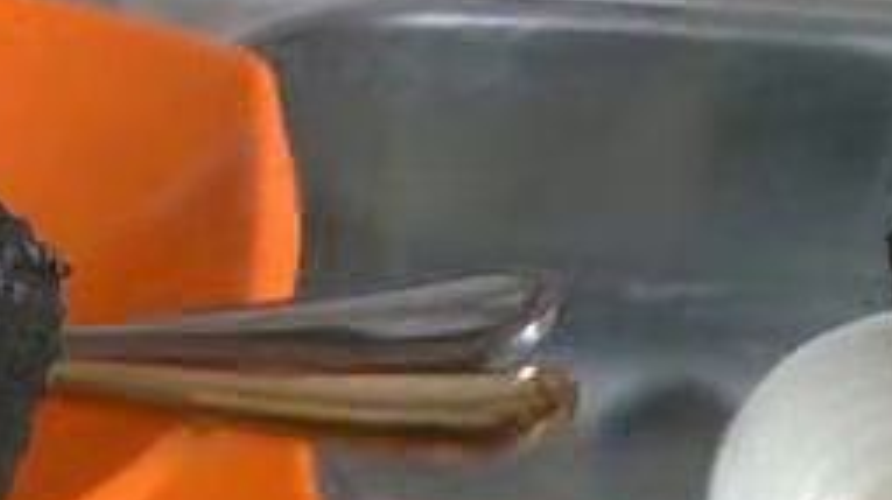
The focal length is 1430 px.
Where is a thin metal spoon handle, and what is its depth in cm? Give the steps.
Pixel: (369, 410)
Edge pixels: (148, 407), (571, 413)
Size in the image = √((571 - 148)² + (413 - 407)²) = 423 px
Actual size ≈ 5.1 cm
Distance from the camera = focal length · actual size / size in the image = 1430 · 5.1 / 423 = 17.2 cm
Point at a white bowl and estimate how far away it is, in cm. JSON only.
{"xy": [844, 487], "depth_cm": 51.7}
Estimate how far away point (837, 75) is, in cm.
55.1
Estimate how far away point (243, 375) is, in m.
0.167
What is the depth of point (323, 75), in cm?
45.9
